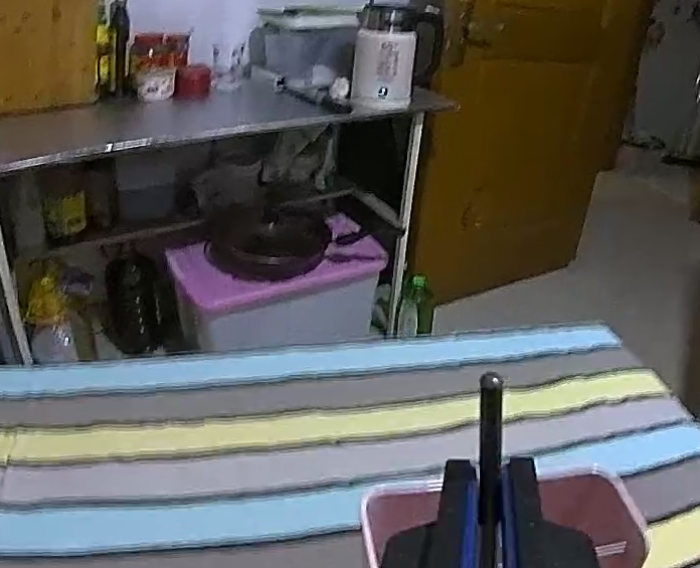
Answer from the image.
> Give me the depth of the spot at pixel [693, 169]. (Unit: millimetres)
3549 millimetres from the camera.
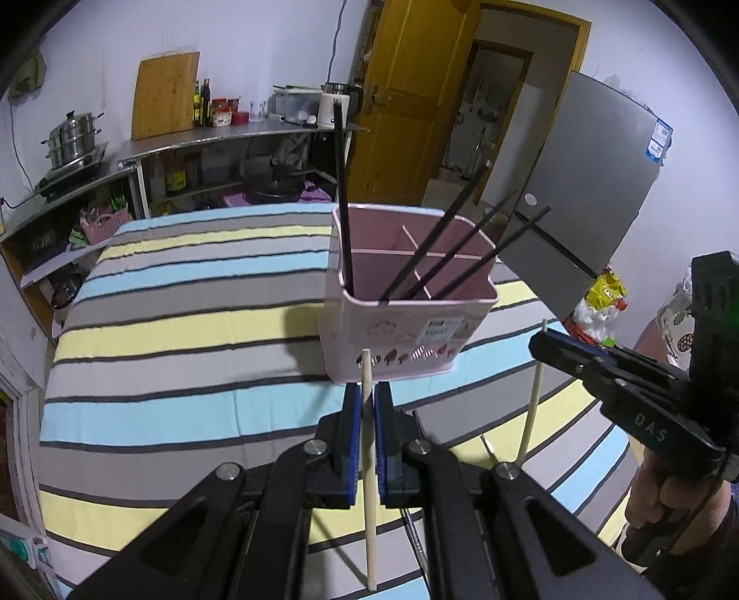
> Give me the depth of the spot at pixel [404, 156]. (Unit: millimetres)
1697 millimetres from the camera.
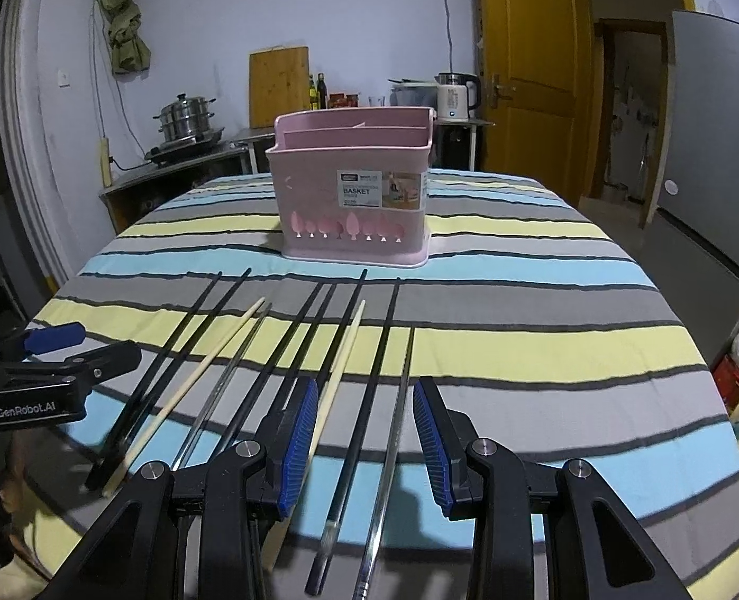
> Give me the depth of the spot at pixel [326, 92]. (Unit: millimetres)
1464 millimetres from the camera.
